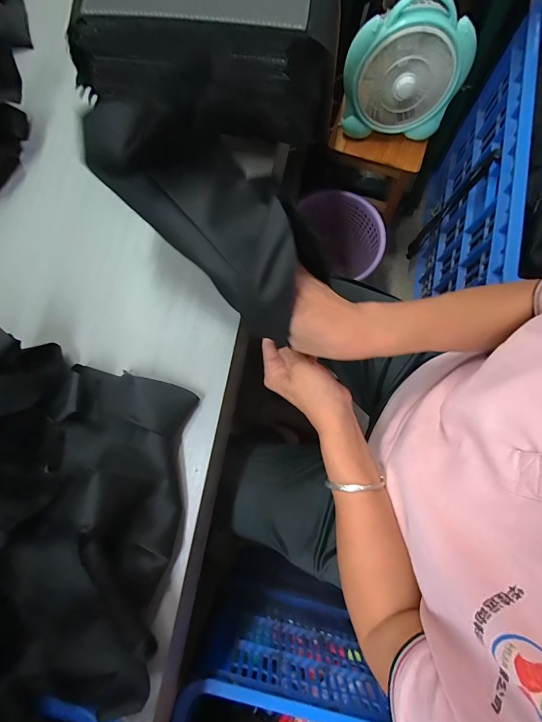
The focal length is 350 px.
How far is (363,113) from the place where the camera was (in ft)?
2.485

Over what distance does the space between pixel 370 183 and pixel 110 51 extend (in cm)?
94.9

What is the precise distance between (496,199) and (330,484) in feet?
2.224

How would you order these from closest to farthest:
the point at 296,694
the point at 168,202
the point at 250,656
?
1. the point at 168,202
2. the point at 296,694
3. the point at 250,656

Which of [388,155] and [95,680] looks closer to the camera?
[95,680]

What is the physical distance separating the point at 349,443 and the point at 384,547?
0.100 m

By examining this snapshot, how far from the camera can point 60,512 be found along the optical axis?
1.061 feet

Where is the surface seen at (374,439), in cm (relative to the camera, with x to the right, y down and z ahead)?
(13.0, 10.0, 43.8)

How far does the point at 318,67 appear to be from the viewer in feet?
1.161

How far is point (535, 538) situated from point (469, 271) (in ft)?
2.295

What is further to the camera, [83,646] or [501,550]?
[83,646]

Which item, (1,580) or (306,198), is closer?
(1,580)

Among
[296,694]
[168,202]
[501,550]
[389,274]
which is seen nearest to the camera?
[501,550]

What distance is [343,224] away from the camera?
1.043 meters

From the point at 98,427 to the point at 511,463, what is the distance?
1.259 ft

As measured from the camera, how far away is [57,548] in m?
0.316

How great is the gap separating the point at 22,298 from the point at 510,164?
2.849 ft

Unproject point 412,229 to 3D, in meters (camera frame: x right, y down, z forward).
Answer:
(0.470, -0.436, 1.147)

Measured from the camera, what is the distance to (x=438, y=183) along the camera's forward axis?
1085 mm

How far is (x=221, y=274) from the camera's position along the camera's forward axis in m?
0.315

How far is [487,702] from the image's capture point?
19.1 centimetres

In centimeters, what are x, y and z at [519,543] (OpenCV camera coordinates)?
(14.9, 11.0, 20.8)

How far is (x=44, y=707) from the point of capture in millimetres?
340
